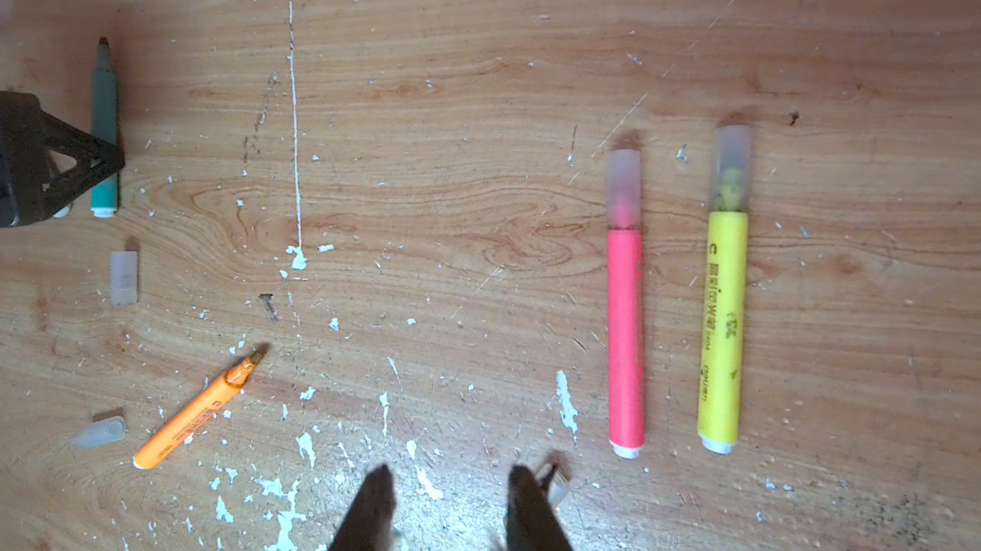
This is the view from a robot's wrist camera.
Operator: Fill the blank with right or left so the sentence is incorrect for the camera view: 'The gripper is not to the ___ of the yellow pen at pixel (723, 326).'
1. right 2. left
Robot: 2
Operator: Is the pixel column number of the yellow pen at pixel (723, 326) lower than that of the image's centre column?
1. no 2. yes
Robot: 1
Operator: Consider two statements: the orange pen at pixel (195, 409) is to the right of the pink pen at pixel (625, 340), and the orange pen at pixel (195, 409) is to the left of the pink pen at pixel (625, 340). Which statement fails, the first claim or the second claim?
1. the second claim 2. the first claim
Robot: 2
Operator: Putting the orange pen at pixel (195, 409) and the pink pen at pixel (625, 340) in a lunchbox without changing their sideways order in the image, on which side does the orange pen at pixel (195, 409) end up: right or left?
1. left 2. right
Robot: 1
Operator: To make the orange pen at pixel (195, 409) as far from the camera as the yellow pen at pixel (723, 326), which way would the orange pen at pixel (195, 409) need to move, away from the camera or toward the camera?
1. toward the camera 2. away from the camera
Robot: 1
